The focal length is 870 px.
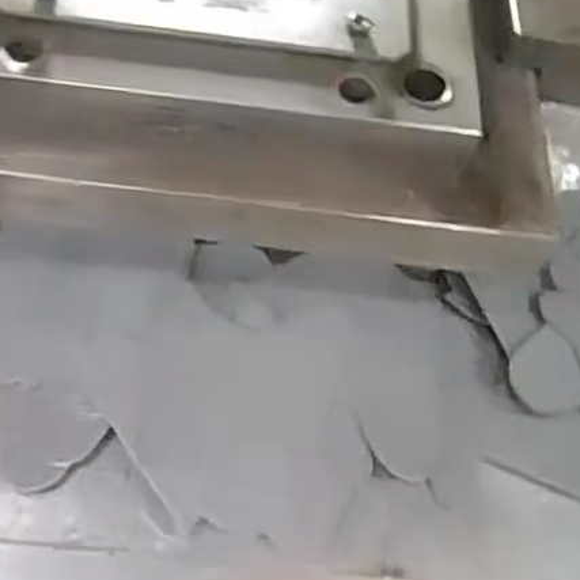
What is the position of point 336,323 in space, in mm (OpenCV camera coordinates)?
(31, 21, 607)

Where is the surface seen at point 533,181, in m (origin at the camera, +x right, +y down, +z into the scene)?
(0.146, -0.067, 0.531)

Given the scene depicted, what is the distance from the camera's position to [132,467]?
1.832 feet

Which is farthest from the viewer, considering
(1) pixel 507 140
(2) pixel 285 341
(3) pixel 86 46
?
(2) pixel 285 341

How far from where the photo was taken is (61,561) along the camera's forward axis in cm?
53.9

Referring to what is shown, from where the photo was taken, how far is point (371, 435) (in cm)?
58.5

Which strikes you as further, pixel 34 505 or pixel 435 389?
pixel 435 389

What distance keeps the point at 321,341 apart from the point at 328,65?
202mm

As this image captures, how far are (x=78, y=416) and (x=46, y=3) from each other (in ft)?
0.85

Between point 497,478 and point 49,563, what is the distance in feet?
0.93

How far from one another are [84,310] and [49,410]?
0.224 ft

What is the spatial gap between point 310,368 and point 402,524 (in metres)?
0.11

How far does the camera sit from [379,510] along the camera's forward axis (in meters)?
0.57

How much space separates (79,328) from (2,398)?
0.07 metres

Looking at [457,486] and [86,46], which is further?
[457,486]

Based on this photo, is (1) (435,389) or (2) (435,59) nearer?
(2) (435,59)

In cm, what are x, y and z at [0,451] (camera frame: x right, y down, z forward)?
(-18.1, 9.9, 55.3)

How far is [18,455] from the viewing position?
553 millimetres

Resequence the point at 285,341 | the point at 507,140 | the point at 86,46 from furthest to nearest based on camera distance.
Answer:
the point at 285,341 > the point at 507,140 > the point at 86,46

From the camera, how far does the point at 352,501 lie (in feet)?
1.86

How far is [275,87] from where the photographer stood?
476 millimetres

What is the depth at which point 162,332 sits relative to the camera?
59.3cm

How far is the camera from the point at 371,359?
1.969 feet
